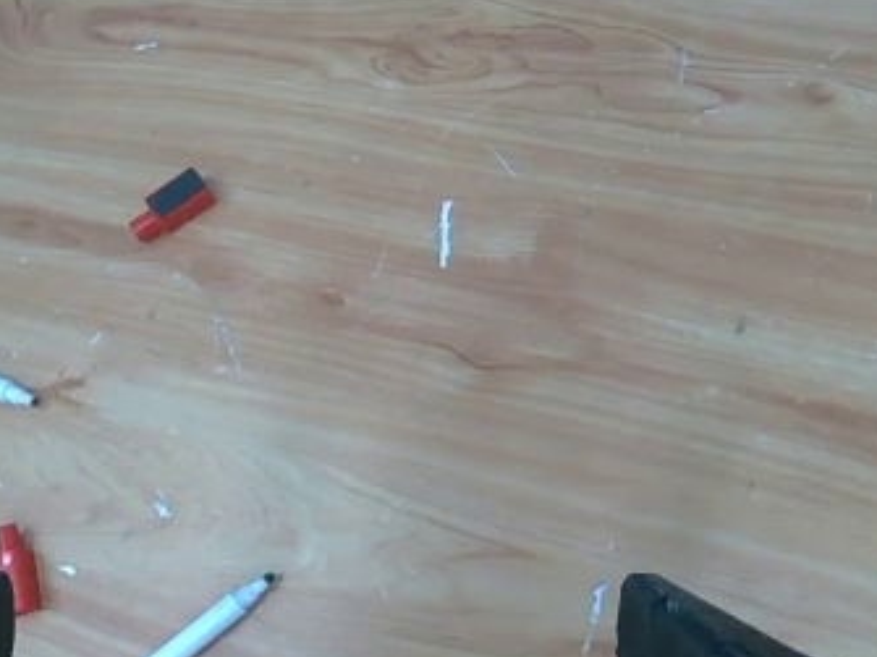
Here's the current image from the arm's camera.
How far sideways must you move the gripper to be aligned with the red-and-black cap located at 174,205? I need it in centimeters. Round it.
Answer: Something like 5 cm to the left.
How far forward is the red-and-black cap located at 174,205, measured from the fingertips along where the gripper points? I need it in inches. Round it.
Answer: It's 10 in.
